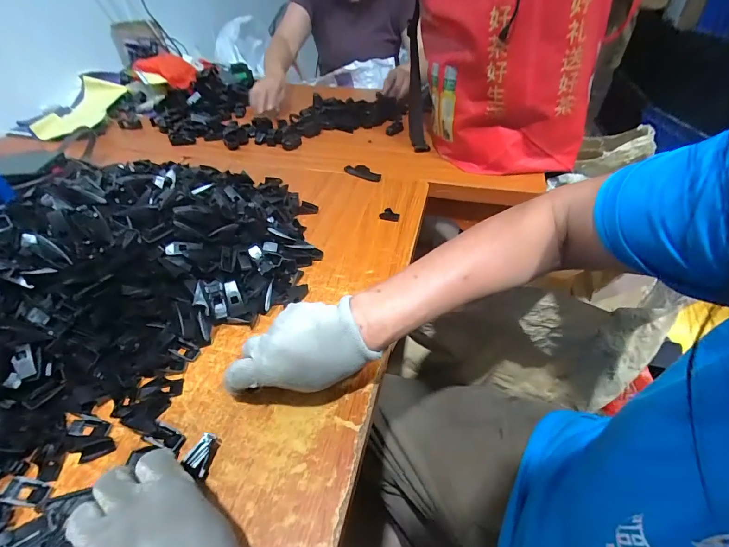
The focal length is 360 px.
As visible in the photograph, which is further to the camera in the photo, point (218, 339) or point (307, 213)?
point (307, 213)

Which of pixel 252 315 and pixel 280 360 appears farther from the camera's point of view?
pixel 252 315

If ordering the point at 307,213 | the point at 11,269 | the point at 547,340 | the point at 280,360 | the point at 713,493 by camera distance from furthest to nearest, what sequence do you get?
the point at 307,213, the point at 547,340, the point at 11,269, the point at 280,360, the point at 713,493

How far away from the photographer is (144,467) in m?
0.251

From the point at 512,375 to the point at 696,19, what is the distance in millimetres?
2589

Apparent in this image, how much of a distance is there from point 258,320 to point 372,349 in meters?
0.166

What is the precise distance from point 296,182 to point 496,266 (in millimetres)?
446

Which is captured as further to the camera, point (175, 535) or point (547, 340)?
point (547, 340)

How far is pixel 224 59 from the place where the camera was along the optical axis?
121.1cm

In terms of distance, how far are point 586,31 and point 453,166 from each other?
27.1 cm

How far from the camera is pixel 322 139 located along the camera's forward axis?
31.41 inches

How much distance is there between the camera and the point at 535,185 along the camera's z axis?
0.680 metres

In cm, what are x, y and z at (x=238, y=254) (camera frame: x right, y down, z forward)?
(-15.7, -2.4, 44.6)

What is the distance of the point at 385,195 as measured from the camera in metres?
0.630

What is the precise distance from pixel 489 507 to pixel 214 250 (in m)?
0.419

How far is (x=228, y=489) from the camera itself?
0.299m

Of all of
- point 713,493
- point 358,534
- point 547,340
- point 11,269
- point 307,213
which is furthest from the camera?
point 358,534

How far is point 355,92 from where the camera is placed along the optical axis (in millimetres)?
1107

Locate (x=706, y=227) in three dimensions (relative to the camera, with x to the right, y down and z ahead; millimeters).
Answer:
(228, -30, 238)

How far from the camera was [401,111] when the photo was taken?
2.952 ft

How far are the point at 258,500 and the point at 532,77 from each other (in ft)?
2.146

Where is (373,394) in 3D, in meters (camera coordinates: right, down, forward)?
(0.009, 0.121, 0.355)

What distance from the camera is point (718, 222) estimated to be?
0.770 ft
